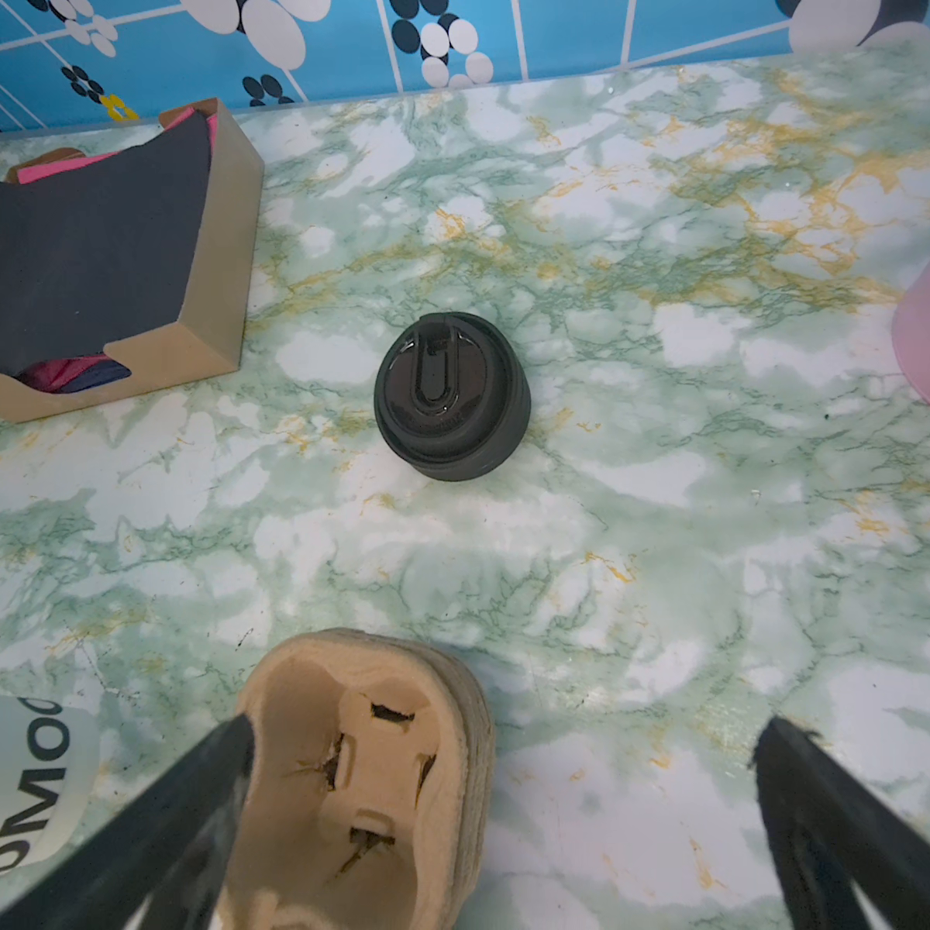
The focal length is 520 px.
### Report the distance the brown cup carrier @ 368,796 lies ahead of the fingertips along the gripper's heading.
7.8 centimetres

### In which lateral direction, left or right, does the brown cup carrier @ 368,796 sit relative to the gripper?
left

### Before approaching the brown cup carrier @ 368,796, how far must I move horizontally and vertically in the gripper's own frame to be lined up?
5.4 centimetres left; 13.8 centimetres down

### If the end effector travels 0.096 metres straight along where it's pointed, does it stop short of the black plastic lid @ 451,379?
yes

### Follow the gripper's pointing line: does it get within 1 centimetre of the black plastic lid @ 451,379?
no

